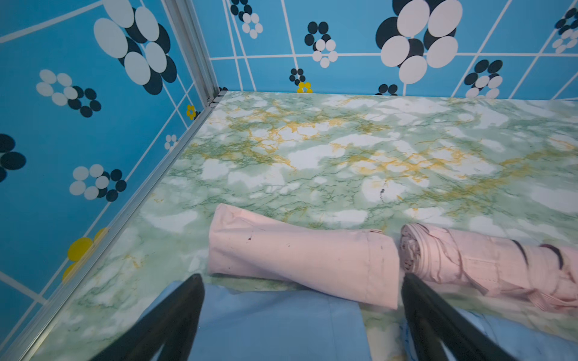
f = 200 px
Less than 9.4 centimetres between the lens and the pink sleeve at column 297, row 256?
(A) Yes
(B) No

B

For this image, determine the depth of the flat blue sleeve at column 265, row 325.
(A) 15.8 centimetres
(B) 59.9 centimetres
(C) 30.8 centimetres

A

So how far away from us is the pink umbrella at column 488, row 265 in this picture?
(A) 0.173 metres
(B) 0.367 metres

A

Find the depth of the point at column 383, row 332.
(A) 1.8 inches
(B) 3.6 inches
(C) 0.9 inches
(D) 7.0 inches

D

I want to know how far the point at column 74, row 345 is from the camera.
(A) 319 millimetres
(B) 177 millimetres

B

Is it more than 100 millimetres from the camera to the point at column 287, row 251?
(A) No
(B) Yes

B

